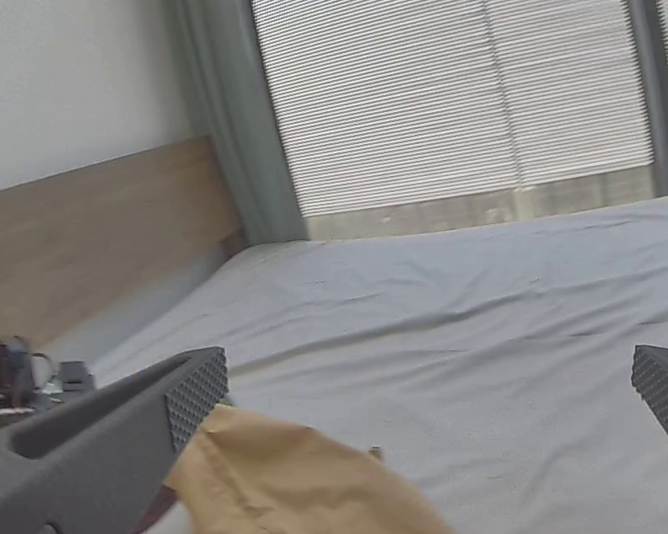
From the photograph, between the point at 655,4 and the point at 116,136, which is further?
the point at 116,136

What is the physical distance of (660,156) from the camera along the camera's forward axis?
45.08 inches

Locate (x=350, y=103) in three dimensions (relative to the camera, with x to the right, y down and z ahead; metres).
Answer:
(0.049, -0.602, 1.560)

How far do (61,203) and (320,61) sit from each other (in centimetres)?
101.2

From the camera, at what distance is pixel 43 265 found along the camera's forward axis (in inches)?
43.64

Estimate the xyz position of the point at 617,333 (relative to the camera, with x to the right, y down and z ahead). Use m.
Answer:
(0.492, 0.146, 0.697)

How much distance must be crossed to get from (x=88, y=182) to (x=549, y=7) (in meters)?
1.568

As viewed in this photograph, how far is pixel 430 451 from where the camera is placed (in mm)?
638

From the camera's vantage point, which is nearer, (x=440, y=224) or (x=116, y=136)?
(x=116, y=136)

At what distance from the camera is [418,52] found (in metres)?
1.384

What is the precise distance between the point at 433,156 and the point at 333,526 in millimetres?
1285

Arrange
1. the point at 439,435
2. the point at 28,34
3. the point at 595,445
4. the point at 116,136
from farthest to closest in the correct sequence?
the point at 116,136 > the point at 28,34 > the point at 439,435 > the point at 595,445

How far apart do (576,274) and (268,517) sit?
0.788m

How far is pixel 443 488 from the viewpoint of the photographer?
1.872ft

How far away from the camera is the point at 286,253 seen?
1.649 meters

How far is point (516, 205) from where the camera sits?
4.847 feet

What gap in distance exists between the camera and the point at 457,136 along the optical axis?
145.6cm

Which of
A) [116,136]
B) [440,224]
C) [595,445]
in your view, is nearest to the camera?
[595,445]

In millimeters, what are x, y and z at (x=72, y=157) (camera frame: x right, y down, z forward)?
(-807, -281, 1244)

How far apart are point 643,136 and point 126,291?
1.747m

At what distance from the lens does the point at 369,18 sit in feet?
4.600

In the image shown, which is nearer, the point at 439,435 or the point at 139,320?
the point at 439,435

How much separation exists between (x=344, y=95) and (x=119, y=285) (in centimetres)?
100.5
